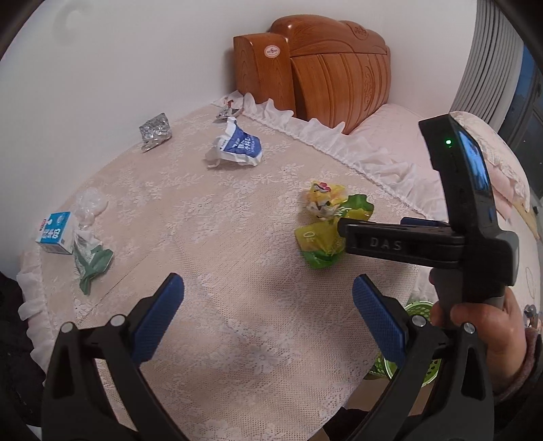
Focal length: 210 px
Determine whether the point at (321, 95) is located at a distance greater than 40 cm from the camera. Yes
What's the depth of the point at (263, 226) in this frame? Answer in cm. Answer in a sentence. The point at (263, 226) lies at roughly 26.6 cm from the camera.
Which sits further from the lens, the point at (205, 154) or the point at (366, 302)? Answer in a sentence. Checking the point at (366, 302) against the point at (205, 154), the farther from the camera turns out to be the point at (205, 154).
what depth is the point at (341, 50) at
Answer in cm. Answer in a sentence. The camera's distance to the point at (341, 50) comes out to 58.5 cm.
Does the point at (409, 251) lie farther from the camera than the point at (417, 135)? No
